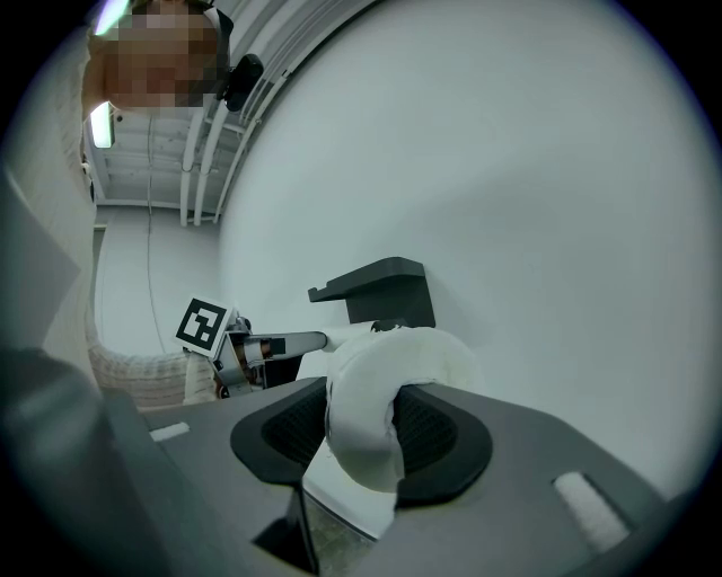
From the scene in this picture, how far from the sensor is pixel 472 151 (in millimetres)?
179

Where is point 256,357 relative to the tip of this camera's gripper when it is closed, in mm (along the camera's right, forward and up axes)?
(-124, 81, -30)

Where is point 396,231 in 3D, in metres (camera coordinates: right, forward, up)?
(0.059, 0.270, 0.101)

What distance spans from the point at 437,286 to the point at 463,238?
0.076 metres

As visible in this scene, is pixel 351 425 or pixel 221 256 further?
pixel 221 256

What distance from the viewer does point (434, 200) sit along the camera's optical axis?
0.225 metres

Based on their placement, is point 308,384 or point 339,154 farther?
point 339,154

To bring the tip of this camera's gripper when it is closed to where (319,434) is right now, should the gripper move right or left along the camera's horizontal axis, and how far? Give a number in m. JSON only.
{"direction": "left", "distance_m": 0.018}

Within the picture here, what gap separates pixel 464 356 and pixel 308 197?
1.663 feet

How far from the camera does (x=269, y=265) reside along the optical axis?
24.29 inches

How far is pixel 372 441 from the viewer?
0.080 meters

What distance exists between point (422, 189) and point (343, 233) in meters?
0.179

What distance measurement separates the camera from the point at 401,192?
259 millimetres

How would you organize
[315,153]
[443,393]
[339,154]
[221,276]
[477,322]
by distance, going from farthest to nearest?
[221,276] → [315,153] → [339,154] → [477,322] → [443,393]

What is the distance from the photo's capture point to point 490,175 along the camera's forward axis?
171 mm

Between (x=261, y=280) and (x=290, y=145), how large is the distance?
58.0 centimetres

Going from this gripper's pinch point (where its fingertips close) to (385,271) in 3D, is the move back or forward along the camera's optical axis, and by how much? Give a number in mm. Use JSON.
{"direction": "forward", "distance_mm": 73}

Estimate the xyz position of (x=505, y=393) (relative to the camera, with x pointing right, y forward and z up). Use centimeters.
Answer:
(19.5, 16.6, -13.7)

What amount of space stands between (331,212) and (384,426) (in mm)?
401

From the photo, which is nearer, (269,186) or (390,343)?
(390,343)

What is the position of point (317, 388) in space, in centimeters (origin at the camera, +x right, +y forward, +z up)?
(-2.4, 8.7, -5.4)

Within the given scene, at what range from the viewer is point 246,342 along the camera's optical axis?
7.22 inches

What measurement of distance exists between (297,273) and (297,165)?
15.23 inches

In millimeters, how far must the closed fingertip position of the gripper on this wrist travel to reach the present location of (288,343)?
131

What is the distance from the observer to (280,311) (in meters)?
0.560

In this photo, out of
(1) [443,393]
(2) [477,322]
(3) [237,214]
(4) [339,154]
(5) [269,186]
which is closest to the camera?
(1) [443,393]

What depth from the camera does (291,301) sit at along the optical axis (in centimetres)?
50.3
